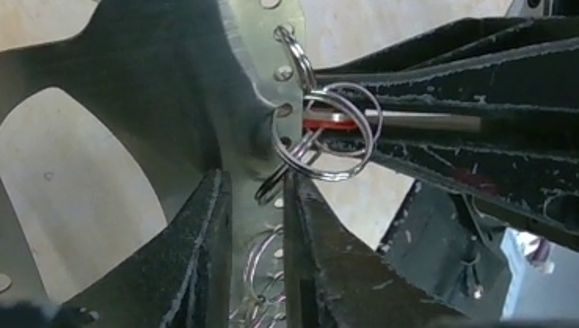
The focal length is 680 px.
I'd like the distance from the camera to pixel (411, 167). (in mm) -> Roughly 162 mm.
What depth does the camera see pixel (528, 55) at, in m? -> Roughly 0.149 m.
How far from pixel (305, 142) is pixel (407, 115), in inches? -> Roughly 1.0 in.
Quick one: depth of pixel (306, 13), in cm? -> Roughly 32.9 cm.
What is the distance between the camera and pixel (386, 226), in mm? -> Roughly 361 mm.
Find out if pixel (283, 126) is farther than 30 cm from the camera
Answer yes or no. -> No.
